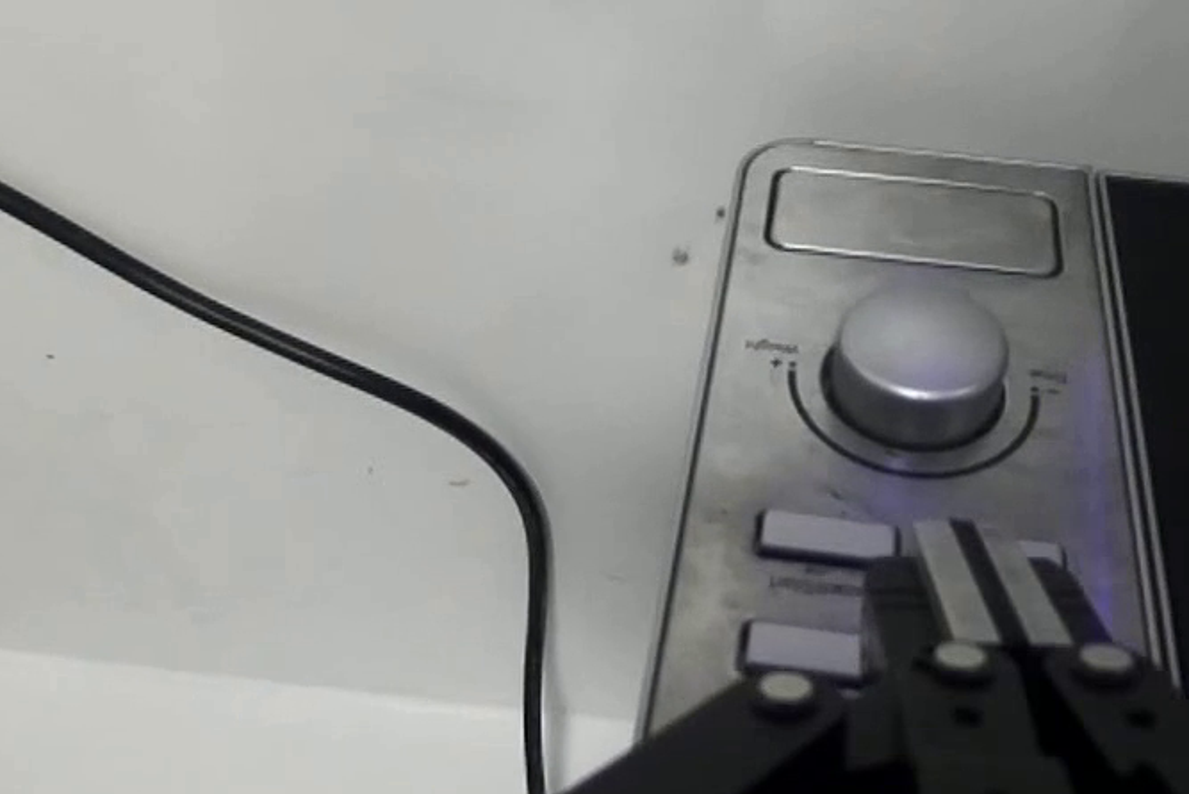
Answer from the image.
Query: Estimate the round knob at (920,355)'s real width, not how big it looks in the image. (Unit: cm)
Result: Around 3.0 centimetres
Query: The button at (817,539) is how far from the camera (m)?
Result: Around 0.197 metres
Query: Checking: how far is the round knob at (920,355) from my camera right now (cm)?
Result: Around 21.2 centimetres
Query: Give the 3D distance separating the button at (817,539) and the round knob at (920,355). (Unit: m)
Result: Around 0.040 metres
